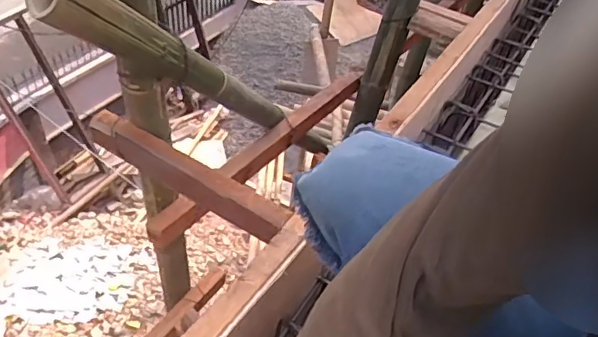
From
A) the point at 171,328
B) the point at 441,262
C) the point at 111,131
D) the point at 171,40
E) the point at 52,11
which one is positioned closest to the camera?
the point at 441,262

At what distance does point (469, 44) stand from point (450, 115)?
0.180 m

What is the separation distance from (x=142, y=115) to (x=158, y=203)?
0.244m

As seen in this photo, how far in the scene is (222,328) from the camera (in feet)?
2.088

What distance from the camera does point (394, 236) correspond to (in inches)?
15.46

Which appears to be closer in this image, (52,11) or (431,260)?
(431,260)

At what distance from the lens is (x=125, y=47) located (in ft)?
2.263

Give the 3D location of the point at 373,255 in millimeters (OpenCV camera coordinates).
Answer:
(56, 66, 401)

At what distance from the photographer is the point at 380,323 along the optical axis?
39.2 cm

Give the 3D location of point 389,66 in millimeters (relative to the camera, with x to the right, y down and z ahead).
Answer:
(253, -285, 1477)

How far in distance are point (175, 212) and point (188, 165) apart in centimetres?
25.4

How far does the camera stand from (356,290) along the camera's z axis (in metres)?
0.401

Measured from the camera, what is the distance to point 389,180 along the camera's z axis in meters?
0.505

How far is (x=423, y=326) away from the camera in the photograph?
16.56 inches

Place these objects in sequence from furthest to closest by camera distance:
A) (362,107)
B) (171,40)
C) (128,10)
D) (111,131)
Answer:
(362,107), (111,131), (171,40), (128,10)

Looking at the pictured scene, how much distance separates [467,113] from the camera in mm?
1272

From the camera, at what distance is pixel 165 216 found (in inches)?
42.90

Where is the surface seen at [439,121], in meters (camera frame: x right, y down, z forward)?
(0.336, -0.112, 1.271)

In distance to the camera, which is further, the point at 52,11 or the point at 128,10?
the point at 128,10

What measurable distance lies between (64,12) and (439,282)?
1.560 feet

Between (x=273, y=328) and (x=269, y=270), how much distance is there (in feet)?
0.365

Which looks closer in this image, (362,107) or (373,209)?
(373,209)

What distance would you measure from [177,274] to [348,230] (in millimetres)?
869
